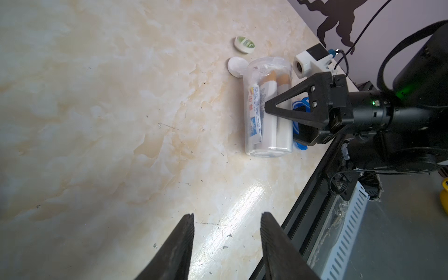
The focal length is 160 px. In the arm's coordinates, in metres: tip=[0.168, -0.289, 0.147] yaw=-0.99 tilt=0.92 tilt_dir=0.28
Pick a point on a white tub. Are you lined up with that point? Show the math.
White tub: pixel (237, 67)
Where the gripper would land, going straight down: (190, 212)
Error right in the image ≈ 0.069 m
Error up in the image ≈ 0.245 m
Image right, in the arm's axes = (cos(yaw), sin(yaw)) = (cos(-0.99), sin(-0.99)) = (0.549, -0.836)
Image up, in the arm's axes = (-sin(yaw), cos(yaw)) = (0.836, 0.549)
Move = error right × image right + error up × image up = 0.069 × (0.549, -0.836) + 0.245 × (0.836, 0.549) = (0.243, 0.077) m
New position = tip + move = (0.168, -0.289) + (0.243, 0.077) = (0.411, -0.212) m
Length of the move = √(0.243² + 0.077²) = 0.255 m
Lined up (within 0.02 m)? 0.255 ≥ 0.02, so no
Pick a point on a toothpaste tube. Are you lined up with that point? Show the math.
Toothpaste tube: pixel (254, 109)
Where the gripper would land, going straight down: (190, 212)
Error right in the image ≈ 0.076 m
Error up in the image ≈ 0.133 m
Image right, in the arm's axes = (cos(yaw), sin(yaw)) = (cos(-0.99), sin(-0.99)) = (0.549, -0.836)
Image up, in the arm's axes = (-sin(yaw), cos(yaw)) = (0.836, 0.549)
Move = error right × image right + error up × image up = 0.076 × (0.549, -0.836) + 0.133 × (0.836, 0.549) = (0.153, 0.009) m
New position = tip + move = (0.168, -0.289) + (0.153, 0.009) = (0.321, -0.280) m
Length of the move = √(0.153² + 0.009²) = 0.153 m
Lined up (within 0.02 m)? 0.153 ≥ 0.02, so no
